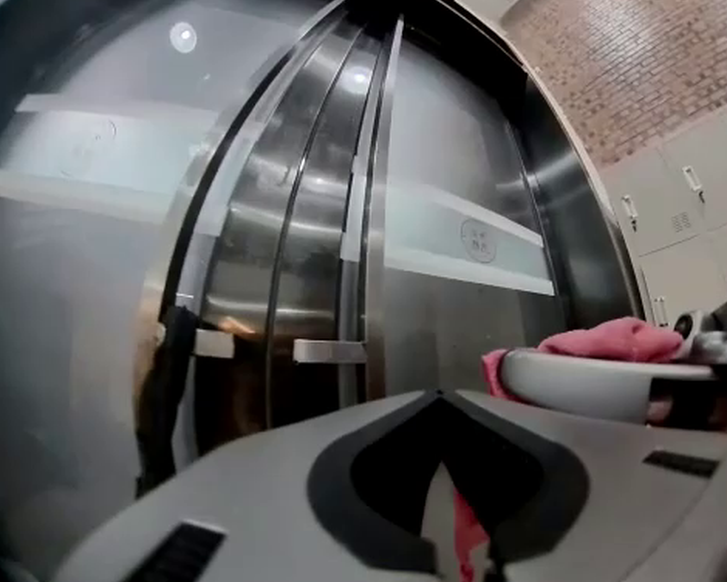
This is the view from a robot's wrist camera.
What is the depth value of the spot at column 613, row 160? (Unit: inches) Roughly is fine. Number only. 29
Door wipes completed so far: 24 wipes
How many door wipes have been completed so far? 24 wipes
need distance the spot at column 399, row 234 to the cloth located at column 600, row 341
(Unit: inches) Roughly is fine. Number only. 16
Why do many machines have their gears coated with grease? Grease reduces friction and wear between the gear teeth as they turn.
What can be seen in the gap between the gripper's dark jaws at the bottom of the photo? A strip of something reddish-pink
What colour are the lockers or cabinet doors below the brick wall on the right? Light grey
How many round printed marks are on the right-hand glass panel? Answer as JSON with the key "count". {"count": 1}
